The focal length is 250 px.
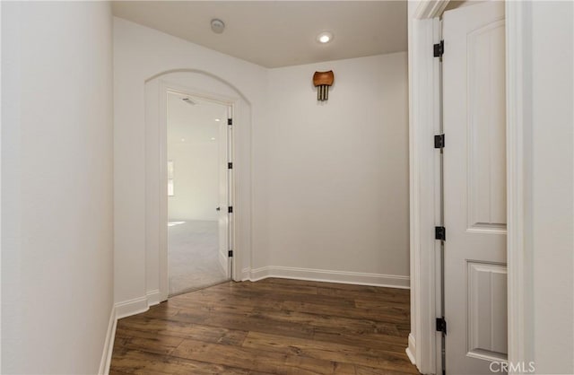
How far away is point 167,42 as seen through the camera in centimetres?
267

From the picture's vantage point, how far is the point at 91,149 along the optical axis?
4.55ft

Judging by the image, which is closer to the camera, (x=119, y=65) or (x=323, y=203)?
(x=119, y=65)

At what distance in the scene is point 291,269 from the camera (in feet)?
11.2

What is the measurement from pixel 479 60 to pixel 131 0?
2690 mm

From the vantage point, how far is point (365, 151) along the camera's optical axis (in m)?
3.17

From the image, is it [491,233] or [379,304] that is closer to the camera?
[491,233]

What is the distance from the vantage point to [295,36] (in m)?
2.72

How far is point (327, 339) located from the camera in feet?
6.68

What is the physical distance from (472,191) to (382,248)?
70.2 inches

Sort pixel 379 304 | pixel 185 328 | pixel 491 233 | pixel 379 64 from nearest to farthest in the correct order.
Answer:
1. pixel 491 233
2. pixel 185 328
3. pixel 379 304
4. pixel 379 64

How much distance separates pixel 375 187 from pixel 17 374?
3109 mm

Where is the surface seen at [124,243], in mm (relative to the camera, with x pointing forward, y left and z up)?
(2436, 1560, -537)

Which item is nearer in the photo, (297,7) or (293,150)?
(297,7)

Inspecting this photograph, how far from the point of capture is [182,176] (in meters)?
9.42

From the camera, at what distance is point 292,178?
3420mm

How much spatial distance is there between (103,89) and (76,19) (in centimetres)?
72

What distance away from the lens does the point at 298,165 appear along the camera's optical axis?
3.39 m

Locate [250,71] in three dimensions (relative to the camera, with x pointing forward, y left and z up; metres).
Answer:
(3.32, 0.47, 1.52)

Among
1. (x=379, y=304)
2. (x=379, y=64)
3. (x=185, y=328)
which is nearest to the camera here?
(x=185, y=328)

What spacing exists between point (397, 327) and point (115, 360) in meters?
2.22

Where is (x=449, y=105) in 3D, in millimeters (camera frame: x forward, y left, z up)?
(1562, -1001, 504)

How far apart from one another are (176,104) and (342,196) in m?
3.69
